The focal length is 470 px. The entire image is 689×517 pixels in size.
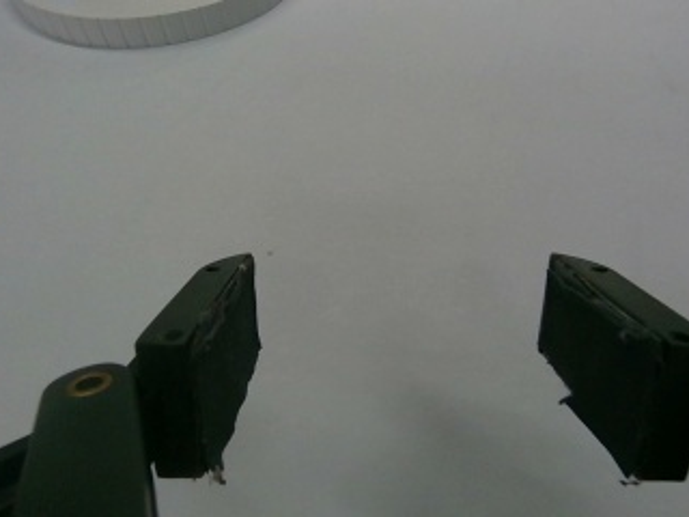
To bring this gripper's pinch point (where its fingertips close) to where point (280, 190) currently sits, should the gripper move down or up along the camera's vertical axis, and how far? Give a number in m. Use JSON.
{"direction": "up", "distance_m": 0.033}

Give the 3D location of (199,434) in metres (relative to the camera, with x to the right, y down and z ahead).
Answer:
(-0.021, 0.026, 0.069)

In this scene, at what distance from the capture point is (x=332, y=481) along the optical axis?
0.406 feet

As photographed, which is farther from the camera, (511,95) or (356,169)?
(511,95)

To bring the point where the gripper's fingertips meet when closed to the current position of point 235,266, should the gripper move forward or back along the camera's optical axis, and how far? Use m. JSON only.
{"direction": "back", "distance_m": 0.019}

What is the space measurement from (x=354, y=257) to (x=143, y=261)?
0.074 metres

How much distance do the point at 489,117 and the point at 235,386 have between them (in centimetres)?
17.2

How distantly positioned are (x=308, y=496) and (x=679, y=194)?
17.6cm

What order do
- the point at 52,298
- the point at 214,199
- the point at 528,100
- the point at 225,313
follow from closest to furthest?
the point at 225,313 < the point at 52,298 < the point at 214,199 < the point at 528,100

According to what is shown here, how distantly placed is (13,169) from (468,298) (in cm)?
18.7

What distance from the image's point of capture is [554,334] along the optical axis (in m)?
0.092

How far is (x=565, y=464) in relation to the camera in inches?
4.90

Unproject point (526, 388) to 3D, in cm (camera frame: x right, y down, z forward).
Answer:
(5.4, 3.9, 13.7)

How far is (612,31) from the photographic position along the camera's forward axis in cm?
24.7

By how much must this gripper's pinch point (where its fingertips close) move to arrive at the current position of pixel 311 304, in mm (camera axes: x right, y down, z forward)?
(-23, 9, 42)

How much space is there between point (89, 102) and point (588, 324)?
227mm

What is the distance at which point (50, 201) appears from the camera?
183 mm

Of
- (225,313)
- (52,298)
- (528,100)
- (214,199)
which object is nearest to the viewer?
(225,313)

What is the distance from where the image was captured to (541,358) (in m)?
0.142

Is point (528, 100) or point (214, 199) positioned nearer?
point (214, 199)

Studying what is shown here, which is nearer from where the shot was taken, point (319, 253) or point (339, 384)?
point (339, 384)

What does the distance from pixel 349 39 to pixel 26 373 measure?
0.205 m

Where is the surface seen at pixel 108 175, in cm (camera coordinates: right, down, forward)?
(-9.5, -3.3, 19.0)

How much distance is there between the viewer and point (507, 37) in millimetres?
244

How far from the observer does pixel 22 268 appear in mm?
165

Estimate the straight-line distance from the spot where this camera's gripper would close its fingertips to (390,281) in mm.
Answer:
47

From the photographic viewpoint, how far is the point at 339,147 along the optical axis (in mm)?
197
